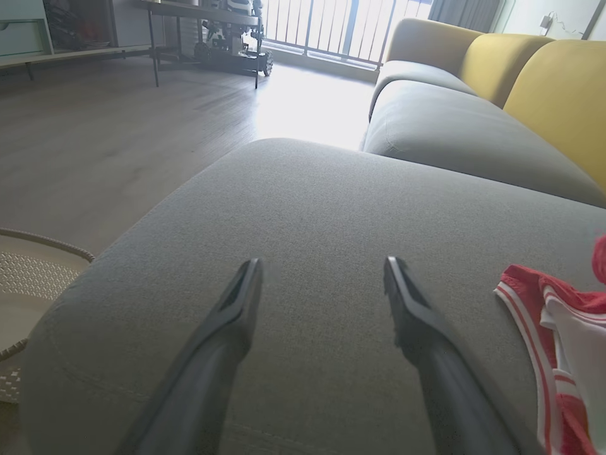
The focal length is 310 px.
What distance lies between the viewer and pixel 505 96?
1.463m

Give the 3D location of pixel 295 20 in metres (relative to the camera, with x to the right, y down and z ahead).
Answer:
(-0.080, -2.258, 3.251)

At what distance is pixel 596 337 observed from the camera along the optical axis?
210 millimetres

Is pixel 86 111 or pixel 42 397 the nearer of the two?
pixel 42 397

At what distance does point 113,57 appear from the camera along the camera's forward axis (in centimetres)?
246.5

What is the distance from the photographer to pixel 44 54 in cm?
164.9

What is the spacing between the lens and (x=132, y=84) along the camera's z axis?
78.08 inches

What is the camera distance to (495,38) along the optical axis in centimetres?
165.8

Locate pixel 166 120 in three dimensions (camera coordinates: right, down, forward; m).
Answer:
(-0.694, -0.546, 1.574)

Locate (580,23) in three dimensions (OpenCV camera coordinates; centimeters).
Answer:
(141.0, -103.8, 138.1)

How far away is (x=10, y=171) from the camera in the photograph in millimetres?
1064

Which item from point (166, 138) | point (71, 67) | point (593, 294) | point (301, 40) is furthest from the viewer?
point (301, 40)

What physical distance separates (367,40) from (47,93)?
2.873 metres

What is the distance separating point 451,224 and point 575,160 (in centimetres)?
81.0

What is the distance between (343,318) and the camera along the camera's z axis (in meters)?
0.236

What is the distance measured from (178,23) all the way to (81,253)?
2.508 meters

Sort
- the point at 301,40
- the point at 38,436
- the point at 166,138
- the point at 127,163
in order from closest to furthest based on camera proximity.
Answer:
the point at 38,436
the point at 127,163
the point at 166,138
the point at 301,40

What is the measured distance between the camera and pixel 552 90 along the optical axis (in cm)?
102.6

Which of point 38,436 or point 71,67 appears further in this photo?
point 71,67

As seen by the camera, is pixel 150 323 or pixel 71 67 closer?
pixel 150 323

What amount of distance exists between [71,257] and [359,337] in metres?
0.576

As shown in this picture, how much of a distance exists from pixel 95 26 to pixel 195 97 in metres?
0.808

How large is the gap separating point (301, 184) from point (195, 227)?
141 millimetres
